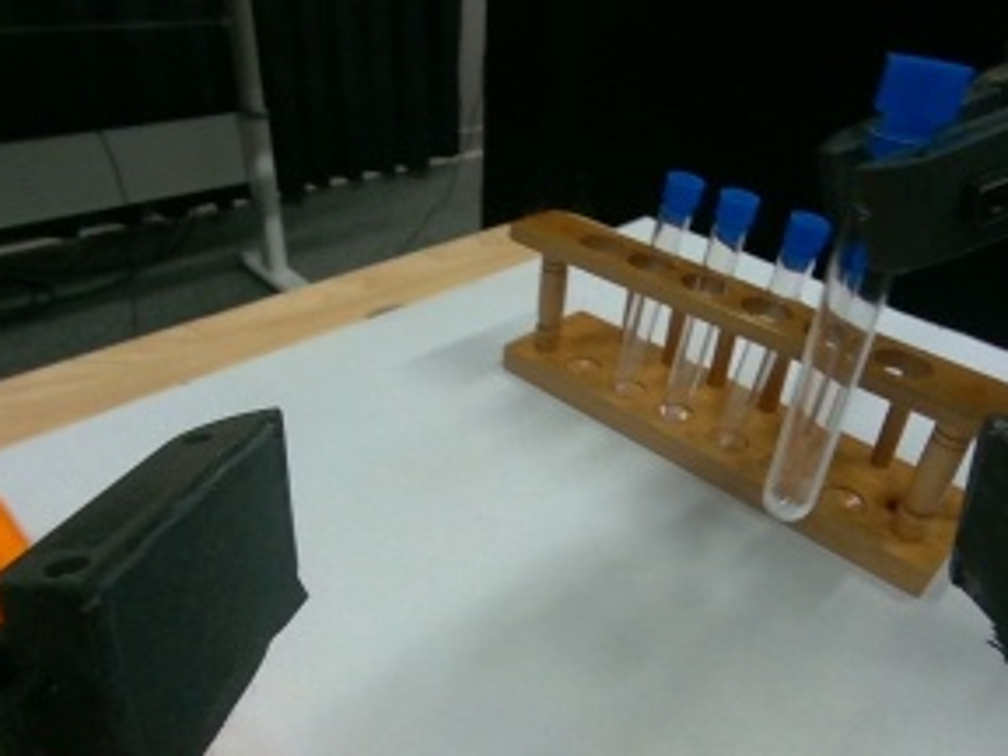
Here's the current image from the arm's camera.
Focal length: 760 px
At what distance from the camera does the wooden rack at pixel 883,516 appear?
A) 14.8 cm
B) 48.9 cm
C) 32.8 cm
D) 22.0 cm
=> C)
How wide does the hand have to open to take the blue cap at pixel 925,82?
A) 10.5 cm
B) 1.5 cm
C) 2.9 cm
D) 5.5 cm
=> B)
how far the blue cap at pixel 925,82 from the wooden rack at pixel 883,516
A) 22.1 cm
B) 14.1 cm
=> A)
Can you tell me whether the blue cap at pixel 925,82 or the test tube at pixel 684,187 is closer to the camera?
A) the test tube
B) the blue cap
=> B)
